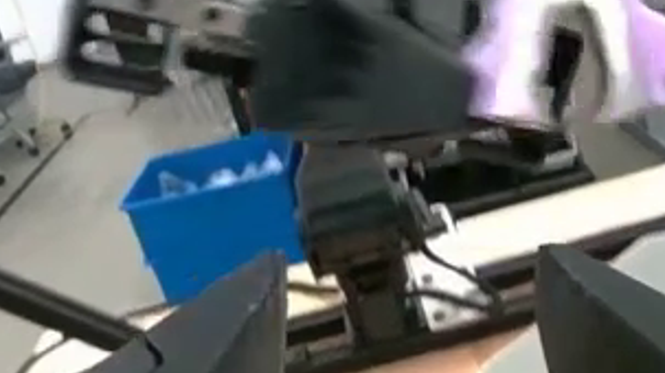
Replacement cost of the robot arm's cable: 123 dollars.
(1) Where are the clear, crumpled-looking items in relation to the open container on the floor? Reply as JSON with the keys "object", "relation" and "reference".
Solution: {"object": "clear crumpled items", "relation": "in", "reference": "open container"}
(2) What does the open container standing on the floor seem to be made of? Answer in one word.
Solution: Plastic
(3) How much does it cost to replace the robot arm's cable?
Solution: Replacing the robot arm's cable costs 123 dollars.
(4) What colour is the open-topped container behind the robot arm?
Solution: Bright blue
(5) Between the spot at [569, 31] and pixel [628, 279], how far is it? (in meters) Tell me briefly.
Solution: About 0.073m apart.
